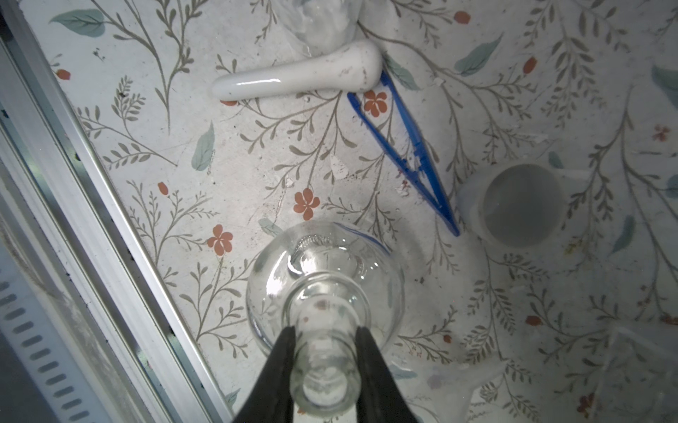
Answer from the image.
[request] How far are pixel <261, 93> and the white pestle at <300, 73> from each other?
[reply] 2.6 cm.
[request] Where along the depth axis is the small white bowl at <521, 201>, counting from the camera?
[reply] 13.0 cm.
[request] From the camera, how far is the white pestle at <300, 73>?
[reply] 13.3 cm.
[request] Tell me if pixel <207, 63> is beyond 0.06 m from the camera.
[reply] Yes.
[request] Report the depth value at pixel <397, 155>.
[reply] 15.0 cm.
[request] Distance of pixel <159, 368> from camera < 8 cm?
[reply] No.
